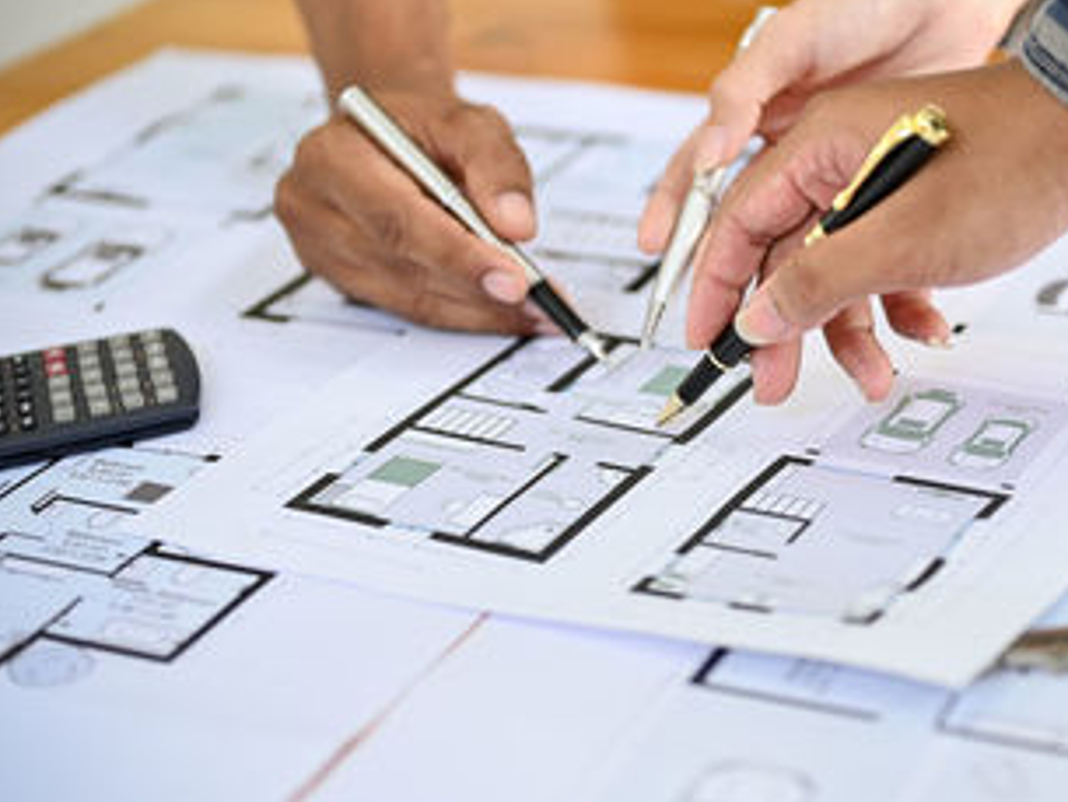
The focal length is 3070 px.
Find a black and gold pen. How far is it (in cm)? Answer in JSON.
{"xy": [831, 222], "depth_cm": 92.1}
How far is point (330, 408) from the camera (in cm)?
99.5
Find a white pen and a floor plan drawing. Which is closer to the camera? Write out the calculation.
White pen: at (691, 215), depth ≈ 103.0 cm
Floor plan drawing: at (677, 495), depth ≈ 92.0 cm
Compare the depths: 92.0 < 103.0
Closer: floor plan drawing
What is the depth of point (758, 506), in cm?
91.1
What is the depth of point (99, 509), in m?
0.94
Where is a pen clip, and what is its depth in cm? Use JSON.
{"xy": [898, 134], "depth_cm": 89.6}
